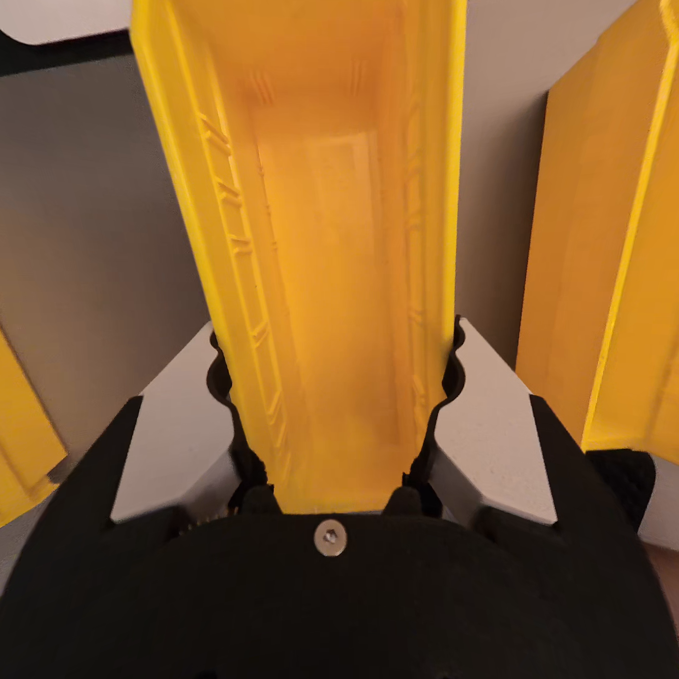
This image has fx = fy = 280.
Operator: How far away from the viewer does the surface at <648, 30> sit (mm)?
Robot: 127 mm
Operator: From this vantage point, how far off is the surface at <10, 88> (mm)?
Robot: 213 mm
Operator: Is the surface at <239, 250> out past 300 mm from the camera? Answer yes or no.
Robot: No
